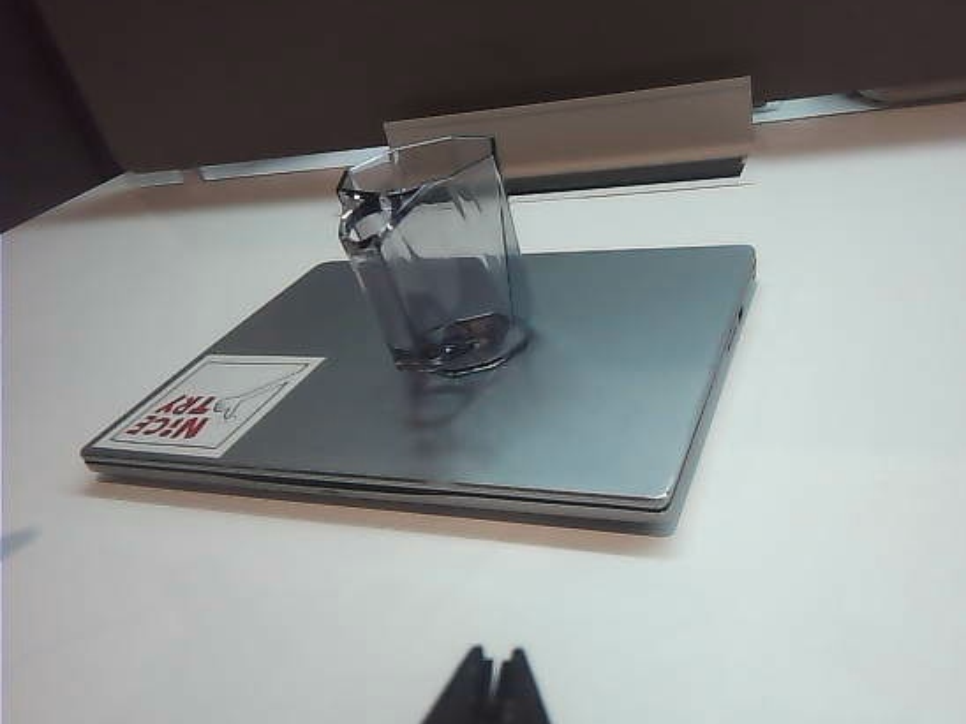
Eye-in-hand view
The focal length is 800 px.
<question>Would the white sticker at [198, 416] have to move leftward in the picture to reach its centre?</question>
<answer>no</answer>
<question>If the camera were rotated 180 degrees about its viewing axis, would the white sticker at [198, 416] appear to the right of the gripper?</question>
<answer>yes</answer>
